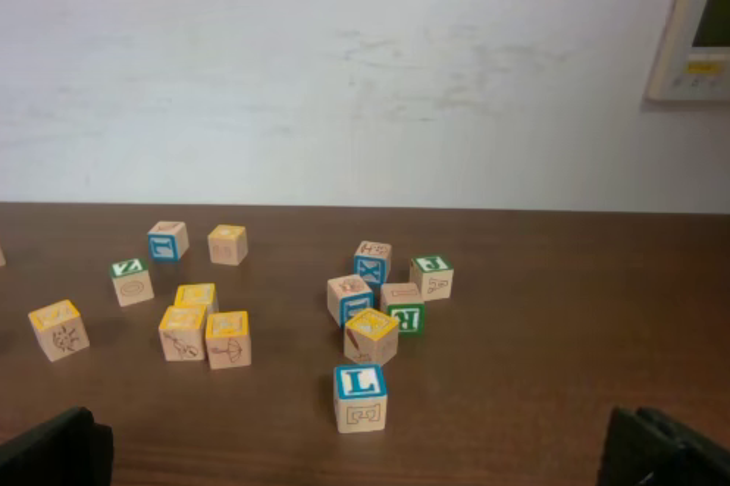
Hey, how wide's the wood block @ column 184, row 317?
roughly 32 millimeters

